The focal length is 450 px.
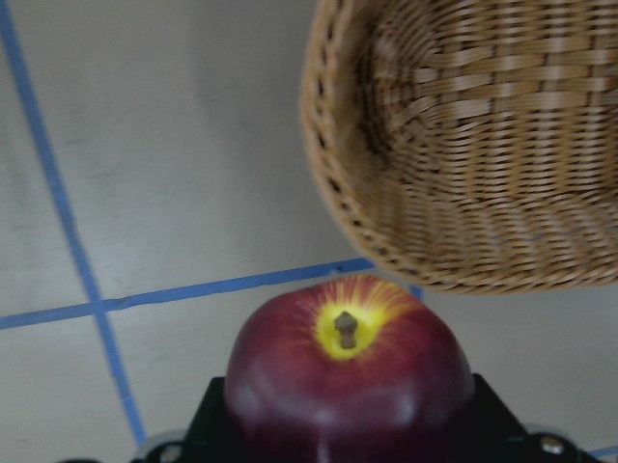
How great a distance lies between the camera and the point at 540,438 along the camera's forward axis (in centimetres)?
10.8

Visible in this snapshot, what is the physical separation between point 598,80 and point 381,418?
0.937 ft

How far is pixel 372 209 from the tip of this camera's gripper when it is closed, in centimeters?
12.1

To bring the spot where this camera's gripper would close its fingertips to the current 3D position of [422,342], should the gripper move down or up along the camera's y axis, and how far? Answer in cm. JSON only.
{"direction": "up", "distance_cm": 2.2}

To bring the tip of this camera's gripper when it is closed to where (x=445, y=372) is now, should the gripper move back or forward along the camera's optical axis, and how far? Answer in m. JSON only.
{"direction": "back", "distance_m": 0.027}

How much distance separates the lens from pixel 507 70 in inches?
11.26

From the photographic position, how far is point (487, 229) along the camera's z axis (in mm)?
298

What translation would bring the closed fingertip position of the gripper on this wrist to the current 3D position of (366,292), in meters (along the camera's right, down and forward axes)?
(0.009, -0.035, 0.005)

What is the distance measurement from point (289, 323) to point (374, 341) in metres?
0.028

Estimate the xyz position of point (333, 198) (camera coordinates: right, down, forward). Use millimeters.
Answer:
(12, -18, 241)

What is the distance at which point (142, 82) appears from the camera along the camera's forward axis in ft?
0.909

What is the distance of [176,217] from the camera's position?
310 mm

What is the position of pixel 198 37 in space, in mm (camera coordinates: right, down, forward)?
(-68, -118, 271)

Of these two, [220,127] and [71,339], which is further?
[71,339]

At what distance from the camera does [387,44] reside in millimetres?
275

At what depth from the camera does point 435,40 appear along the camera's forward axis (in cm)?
27.8

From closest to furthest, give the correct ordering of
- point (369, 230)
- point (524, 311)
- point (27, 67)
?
point (369, 230)
point (27, 67)
point (524, 311)

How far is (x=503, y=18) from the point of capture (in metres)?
0.276

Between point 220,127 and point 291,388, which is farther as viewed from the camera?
point 220,127

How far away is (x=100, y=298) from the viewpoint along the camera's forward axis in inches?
12.84

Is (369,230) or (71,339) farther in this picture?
(71,339)

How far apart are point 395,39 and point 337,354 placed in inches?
8.38

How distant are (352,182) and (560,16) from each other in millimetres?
175

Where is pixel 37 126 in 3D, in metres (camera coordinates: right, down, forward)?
(-0.172, -0.066, 0.281)

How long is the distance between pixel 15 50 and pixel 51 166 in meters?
0.071

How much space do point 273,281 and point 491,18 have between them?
0.739ft

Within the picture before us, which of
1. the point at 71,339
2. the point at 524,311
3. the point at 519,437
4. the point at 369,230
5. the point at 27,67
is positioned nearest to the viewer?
the point at 519,437
